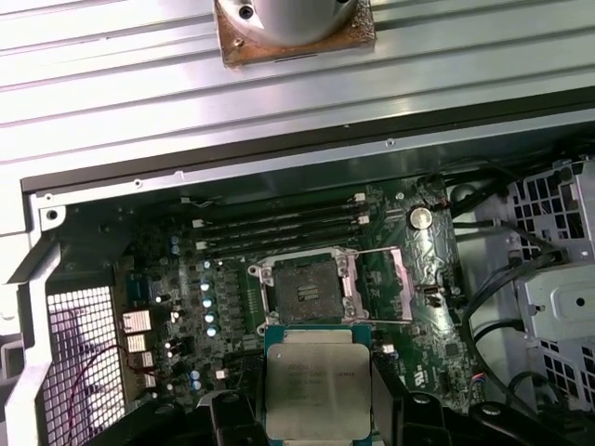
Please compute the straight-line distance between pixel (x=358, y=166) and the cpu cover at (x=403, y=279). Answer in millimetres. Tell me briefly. Measured in 3D, the distance from pixel (x=358, y=166) to the cpu cover at (x=403, y=279) is 122 mm.
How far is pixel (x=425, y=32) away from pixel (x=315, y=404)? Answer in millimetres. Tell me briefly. A string stretched from pixel (x=425, y=32) to pixel (x=315, y=404) would measure 375 mm.
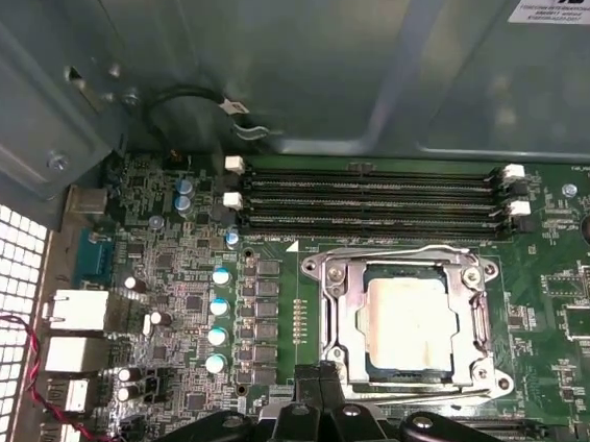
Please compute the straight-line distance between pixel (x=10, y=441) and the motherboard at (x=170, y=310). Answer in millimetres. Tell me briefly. Measured in 3D, the distance from pixel (x=10, y=441) to the motherboard at (x=170, y=310) is 79 mm.
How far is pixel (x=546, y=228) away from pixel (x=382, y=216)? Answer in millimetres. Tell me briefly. A string stretched from pixel (x=546, y=228) to pixel (x=382, y=216) would measure 91 mm.
